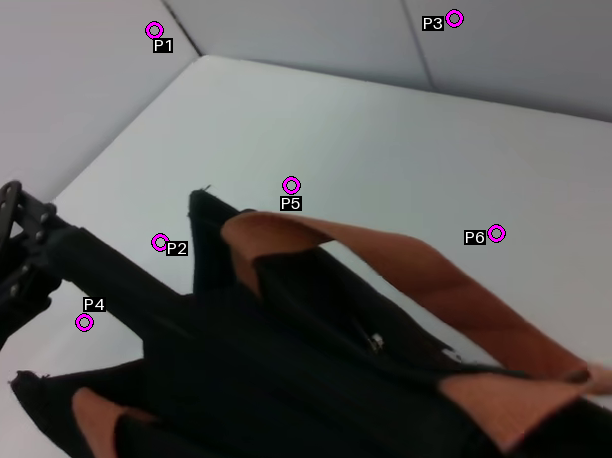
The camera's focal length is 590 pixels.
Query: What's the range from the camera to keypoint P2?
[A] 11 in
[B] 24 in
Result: [B] 24 in
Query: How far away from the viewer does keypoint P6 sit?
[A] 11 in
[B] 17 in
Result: [B] 17 in
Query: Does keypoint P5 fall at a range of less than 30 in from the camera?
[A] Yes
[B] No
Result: [A] Yes
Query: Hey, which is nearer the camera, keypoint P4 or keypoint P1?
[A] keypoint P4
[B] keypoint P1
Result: [A] keypoint P4
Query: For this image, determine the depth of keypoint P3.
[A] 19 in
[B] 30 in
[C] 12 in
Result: [A] 19 in
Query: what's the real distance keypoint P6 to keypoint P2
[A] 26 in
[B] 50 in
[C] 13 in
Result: [C] 13 in
